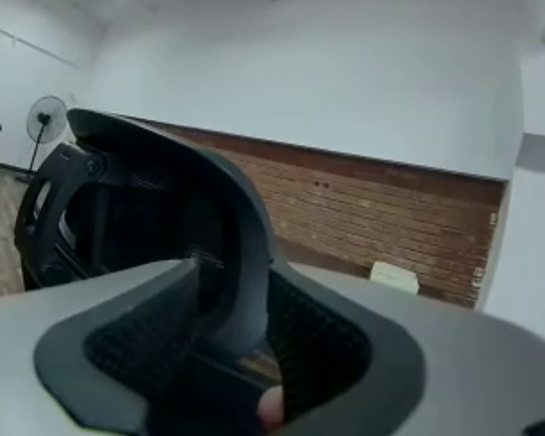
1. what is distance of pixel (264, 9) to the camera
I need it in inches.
79.1 in.
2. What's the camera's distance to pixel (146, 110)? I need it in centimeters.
275.3 cm or so.
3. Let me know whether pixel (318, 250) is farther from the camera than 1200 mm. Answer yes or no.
yes
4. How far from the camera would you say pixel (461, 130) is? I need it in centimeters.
138.5 cm, roughly.
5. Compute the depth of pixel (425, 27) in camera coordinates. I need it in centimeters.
About 141.3 cm.
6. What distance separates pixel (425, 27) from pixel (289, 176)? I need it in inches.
Somewhere around 56.8 in.
